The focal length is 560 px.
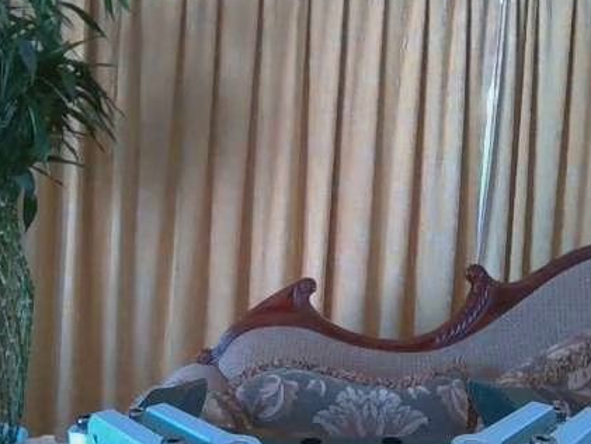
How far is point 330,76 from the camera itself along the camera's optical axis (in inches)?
92.22

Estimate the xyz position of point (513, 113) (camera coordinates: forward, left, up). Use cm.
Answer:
(230.7, -90.6, 45.1)

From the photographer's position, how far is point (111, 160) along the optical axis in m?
2.383

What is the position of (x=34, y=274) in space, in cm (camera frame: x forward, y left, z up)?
(234.1, 109.9, -22.4)

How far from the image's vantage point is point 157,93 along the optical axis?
7.810 ft

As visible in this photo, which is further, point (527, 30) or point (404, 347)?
point (527, 30)

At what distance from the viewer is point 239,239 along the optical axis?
2.369 m

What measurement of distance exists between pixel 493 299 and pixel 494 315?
0.168 feet

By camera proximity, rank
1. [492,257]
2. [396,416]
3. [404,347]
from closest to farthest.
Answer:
[396,416] → [404,347] → [492,257]

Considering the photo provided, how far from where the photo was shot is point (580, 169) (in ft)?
7.596

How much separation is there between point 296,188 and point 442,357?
0.974 meters

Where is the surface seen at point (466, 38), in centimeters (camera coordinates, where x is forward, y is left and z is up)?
(231.2, -70.8, 75.3)

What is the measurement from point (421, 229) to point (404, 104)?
1.719 feet

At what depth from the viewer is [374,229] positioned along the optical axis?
91.30 inches

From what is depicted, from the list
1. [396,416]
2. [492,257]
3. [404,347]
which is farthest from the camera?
[492,257]

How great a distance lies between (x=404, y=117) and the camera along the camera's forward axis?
232.0 cm

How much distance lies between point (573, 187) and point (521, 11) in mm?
763

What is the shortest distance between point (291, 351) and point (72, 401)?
120.5cm

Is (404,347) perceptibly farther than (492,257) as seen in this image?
No

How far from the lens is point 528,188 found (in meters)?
2.316

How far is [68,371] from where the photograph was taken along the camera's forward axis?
233.5 centimetres

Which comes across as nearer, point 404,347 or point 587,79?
point 404,347

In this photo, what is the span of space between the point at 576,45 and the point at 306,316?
5.375 ft
